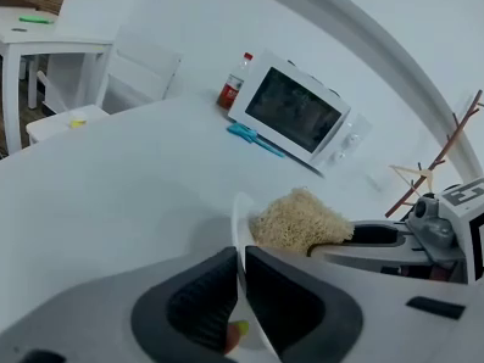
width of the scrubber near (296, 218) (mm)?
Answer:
Around 58 mm across.
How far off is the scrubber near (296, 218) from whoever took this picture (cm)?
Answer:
Approximately 16.3 cm.
